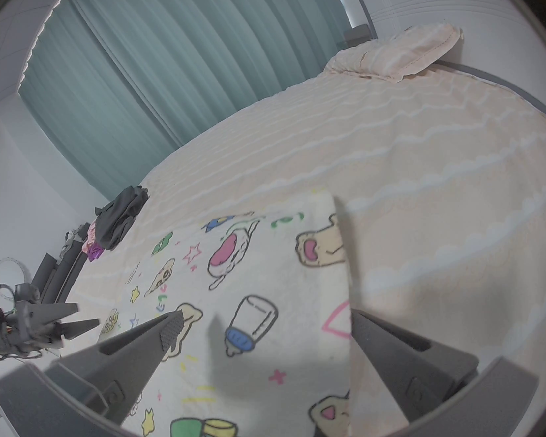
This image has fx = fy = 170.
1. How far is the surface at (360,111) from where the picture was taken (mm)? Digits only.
287
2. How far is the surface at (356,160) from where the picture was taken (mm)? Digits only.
196
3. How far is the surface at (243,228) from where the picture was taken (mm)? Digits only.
133
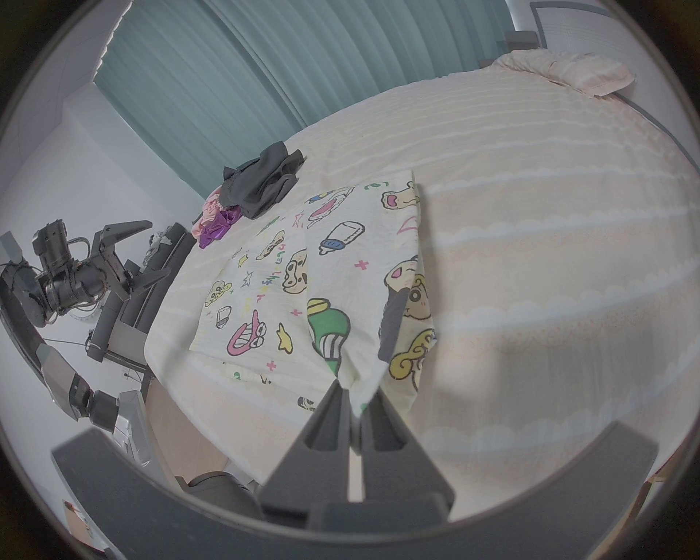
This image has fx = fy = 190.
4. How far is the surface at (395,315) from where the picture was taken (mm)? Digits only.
90
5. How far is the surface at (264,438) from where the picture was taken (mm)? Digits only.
129
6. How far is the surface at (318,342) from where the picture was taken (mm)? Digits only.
96
